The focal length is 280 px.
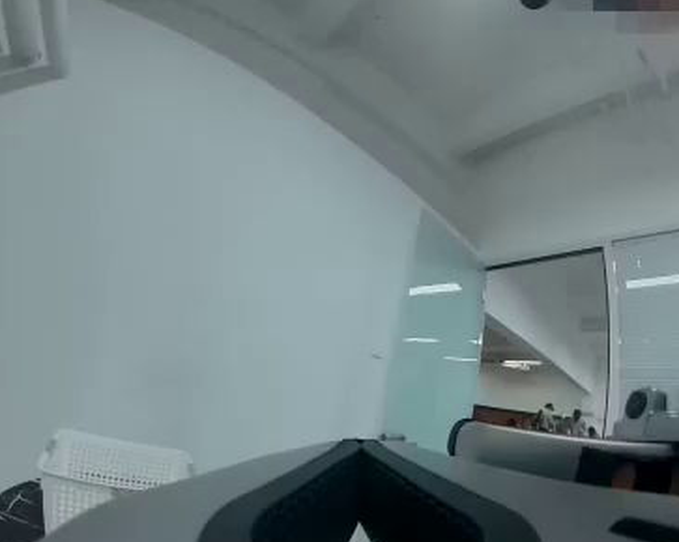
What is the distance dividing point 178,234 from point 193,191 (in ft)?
0.620

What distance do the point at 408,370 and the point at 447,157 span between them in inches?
74.09

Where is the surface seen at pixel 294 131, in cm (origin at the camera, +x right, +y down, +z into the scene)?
(-23.3, -71.5, 138.3)

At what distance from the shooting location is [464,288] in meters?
1.826

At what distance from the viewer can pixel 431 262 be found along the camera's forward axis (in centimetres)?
166.5

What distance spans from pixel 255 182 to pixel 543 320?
141.34 inches

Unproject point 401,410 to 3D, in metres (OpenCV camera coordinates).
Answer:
(0.327, 0.746, 1.373)

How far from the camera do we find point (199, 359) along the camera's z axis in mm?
955

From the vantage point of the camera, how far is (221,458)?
0.900 m

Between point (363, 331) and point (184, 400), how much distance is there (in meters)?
0.862

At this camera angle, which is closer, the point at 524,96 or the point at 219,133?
the point at 219,133

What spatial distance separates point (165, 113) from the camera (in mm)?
1034

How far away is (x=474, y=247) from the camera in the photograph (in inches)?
82.41

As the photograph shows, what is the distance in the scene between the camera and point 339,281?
1364mm

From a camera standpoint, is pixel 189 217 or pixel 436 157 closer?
pixel 189 217

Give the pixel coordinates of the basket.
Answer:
[105,471]

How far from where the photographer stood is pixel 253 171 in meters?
1.220

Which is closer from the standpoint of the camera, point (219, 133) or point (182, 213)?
point (182, 213)
